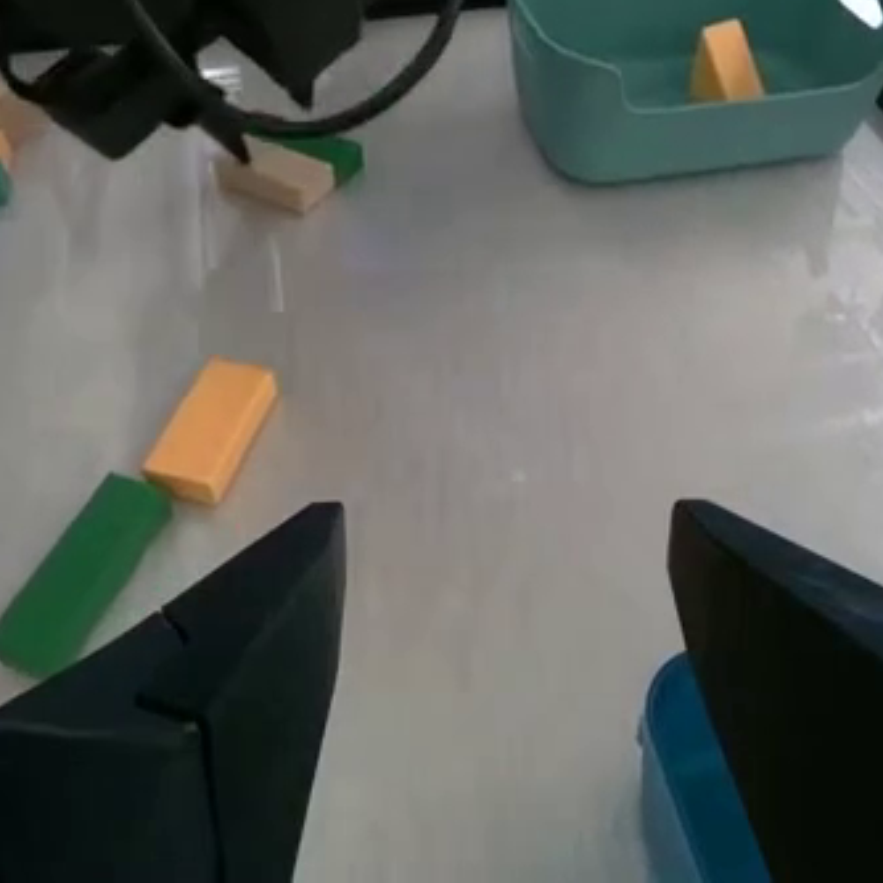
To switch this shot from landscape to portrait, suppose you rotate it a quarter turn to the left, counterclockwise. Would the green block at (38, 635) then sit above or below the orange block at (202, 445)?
below

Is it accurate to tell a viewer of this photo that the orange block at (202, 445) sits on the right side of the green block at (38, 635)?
yes

